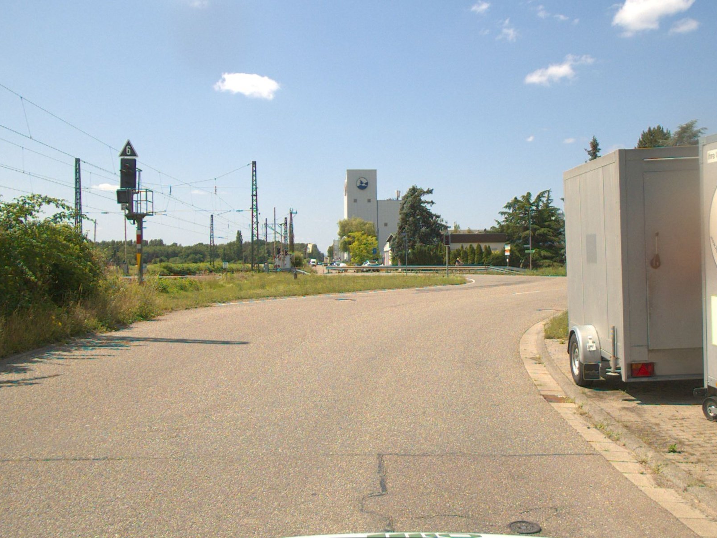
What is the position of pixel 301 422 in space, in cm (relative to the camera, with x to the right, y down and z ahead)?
(-53, 137, 680)

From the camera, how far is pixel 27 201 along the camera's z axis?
41.4 feet

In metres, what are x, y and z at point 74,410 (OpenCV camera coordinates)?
(-2.82, 1.34, 7.31)

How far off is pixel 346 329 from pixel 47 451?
9651 millimetres

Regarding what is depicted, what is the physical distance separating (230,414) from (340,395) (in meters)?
1.50

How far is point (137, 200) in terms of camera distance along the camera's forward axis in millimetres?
32046

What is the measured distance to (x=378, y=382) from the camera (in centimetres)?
906

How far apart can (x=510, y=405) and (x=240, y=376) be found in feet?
11.8

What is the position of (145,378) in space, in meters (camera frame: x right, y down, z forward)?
(-2.66, 1.31, 9.19)

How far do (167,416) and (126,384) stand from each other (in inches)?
69.7

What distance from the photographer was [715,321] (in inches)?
222

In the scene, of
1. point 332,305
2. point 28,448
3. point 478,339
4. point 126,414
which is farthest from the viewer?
point 332,305

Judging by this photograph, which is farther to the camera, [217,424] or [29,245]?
[29,245]

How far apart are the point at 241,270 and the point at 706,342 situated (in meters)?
65.2

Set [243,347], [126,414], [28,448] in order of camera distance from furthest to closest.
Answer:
1. [243,347]
2. [126,414]
3. [28,448]

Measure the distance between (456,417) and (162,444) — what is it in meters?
2.79

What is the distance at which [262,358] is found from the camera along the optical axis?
11.0m

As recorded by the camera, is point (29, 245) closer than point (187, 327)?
Yes

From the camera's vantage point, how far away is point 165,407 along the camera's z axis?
7500 millimetres

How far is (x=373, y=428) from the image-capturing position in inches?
261

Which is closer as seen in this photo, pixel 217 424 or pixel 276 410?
pixel 217 424

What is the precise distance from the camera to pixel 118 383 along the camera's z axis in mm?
8695

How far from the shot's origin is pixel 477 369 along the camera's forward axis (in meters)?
9.98
